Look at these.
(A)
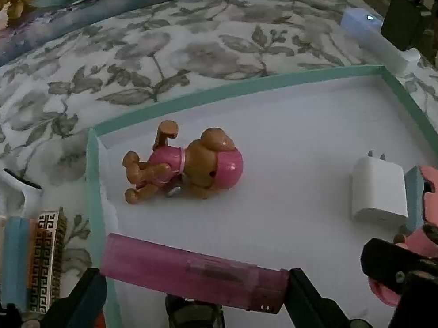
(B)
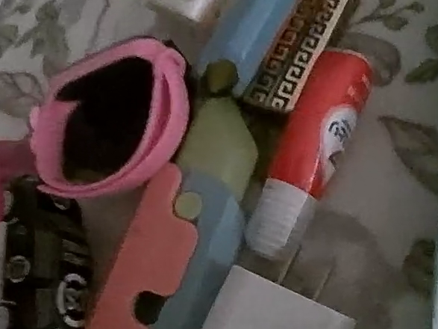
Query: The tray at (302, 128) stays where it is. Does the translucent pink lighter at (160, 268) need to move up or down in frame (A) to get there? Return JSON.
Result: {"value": "up"}
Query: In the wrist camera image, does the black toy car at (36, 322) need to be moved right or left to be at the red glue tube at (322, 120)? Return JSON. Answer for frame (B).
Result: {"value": "right"}
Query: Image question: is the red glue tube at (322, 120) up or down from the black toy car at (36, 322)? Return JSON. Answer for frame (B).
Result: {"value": "up"}
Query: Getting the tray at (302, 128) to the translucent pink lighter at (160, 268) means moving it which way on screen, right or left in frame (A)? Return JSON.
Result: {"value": "left"}
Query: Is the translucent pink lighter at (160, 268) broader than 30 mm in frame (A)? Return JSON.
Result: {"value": false}
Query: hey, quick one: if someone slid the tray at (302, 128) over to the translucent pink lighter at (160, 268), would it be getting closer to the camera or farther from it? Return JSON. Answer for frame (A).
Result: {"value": "closer"}
